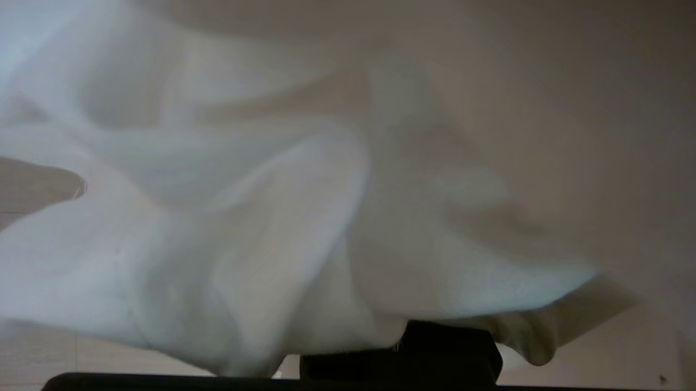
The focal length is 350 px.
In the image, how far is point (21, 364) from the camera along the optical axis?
2.704ft
